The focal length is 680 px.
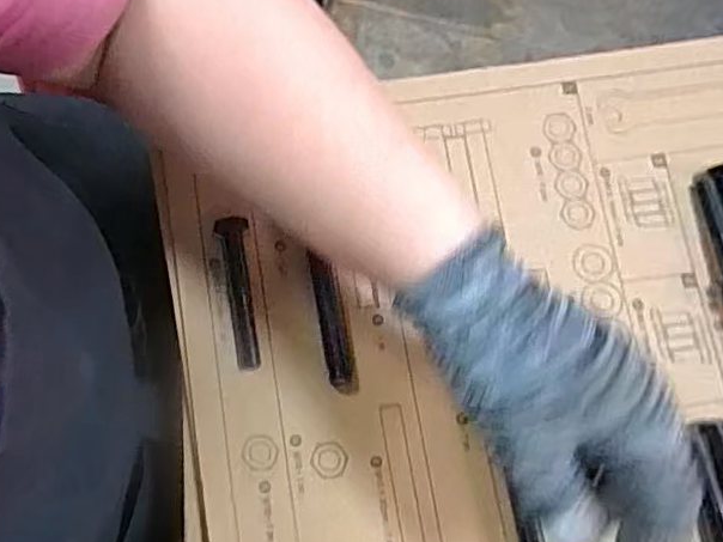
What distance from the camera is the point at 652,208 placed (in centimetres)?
39.4

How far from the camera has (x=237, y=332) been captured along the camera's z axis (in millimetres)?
337

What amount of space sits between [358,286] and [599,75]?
18.1 cm

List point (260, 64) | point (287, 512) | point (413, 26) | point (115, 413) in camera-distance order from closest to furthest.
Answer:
point (260, 64) → point (115, 413) → point (287, 512) → point (413, 26)

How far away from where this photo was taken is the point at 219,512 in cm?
31.7

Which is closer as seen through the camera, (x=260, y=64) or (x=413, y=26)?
(x=260, y=64)

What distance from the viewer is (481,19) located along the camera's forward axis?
0.425m

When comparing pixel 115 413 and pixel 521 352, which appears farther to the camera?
pixel 115 413

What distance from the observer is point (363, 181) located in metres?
0.250

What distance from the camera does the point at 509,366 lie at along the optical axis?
24.4 cm

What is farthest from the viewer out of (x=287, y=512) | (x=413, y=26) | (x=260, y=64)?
(x=413, y=26)

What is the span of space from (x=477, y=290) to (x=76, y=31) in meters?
0.168

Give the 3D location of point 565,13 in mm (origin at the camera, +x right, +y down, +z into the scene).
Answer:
(114, -150, 433)

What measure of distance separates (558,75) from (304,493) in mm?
263

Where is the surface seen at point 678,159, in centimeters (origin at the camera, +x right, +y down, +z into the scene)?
(16.3, -5.8, 40.2)

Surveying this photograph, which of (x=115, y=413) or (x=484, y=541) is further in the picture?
(x=484, y=541)

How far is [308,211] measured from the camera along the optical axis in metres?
0.262

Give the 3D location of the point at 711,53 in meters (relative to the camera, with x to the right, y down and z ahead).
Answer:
(0.186, -0.119, 0.420)

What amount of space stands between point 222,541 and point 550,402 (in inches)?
6.75

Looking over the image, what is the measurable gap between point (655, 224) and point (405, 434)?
17.5 cm

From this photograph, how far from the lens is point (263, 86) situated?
0.244 m

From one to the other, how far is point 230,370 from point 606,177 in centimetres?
22.5

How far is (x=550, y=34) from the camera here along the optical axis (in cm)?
42.9
